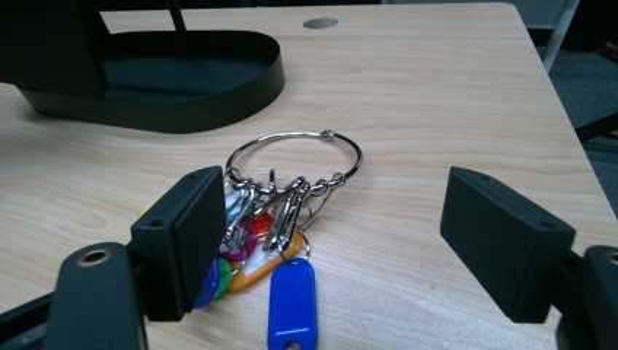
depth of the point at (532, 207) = 0.072 m.
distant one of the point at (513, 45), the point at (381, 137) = The point at (513, 45).
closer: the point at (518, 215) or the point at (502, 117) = The point at (518, 215).
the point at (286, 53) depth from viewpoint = 0.373 m.
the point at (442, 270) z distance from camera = 0.149 m.
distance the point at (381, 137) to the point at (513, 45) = 0.214 m.
